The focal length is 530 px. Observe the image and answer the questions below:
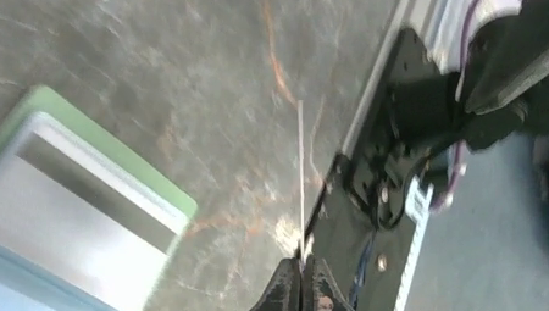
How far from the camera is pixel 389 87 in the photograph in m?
0.463

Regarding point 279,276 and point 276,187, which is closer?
point 279,276

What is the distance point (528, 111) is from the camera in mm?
364

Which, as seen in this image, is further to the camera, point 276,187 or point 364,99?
point 364,99

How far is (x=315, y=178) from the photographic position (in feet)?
1.274

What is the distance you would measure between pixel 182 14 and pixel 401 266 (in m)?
0.270

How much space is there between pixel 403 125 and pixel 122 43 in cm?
24.3

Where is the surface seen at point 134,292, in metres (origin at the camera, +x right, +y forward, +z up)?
(-0.069, 0.261, -0.068)

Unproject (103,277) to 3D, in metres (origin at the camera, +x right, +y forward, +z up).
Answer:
(-0.081, 0.251, -0.058)

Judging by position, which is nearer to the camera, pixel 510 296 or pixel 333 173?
pixel 333 173

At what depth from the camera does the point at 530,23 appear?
0.186 metres

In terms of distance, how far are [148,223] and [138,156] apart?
0.117 ft

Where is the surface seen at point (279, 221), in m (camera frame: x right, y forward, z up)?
(0.004, 0.355, -0.045)

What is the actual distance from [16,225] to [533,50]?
21.3 centimetres

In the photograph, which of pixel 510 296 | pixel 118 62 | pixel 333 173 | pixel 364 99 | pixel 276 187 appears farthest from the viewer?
pixel 510 296

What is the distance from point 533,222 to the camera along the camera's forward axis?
0.681m

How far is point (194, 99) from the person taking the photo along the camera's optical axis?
324 millimetres

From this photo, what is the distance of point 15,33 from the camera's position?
25.8 cm

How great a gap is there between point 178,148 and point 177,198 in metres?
0.033

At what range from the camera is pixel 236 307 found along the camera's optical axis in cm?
31.7

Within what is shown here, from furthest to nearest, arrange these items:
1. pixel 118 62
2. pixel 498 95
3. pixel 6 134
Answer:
1. pixel 118 62
2. pixel 6 134
3. pixel 498 95

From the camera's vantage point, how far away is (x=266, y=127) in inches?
14.25

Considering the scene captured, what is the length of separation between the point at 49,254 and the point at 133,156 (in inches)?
2.56
